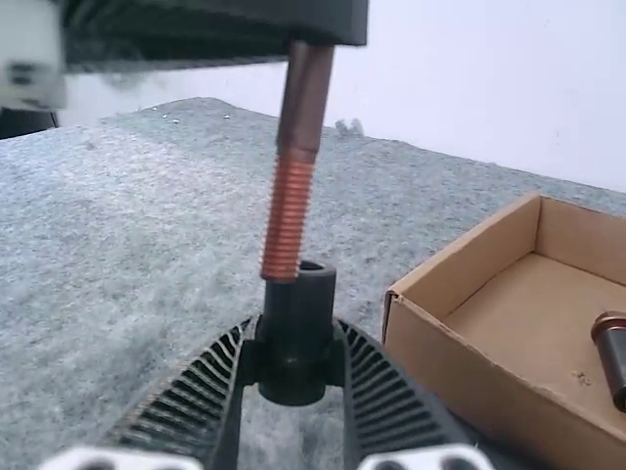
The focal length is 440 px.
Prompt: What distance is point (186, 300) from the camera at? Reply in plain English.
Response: The range from the camera to point (186, 300) is 24.7 centimetres.

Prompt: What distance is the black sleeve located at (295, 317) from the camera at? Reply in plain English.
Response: The range from the camera to the black sleeve located at (295, 317) is 10.9 centimetres.

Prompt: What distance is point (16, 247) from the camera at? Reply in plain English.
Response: The range from the camera to point (16, 247) is 29.9 centimetres.

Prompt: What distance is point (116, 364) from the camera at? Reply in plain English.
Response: The range from the camera to point (116, 364) is 20.4 centimetres.

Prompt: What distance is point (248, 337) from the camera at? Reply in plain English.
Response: The range from the camera to point (248, 337) is 11.3 centimetres.

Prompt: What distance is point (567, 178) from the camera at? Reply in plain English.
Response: The range from the camera to point (567, 178) is 41.1 centimetres.

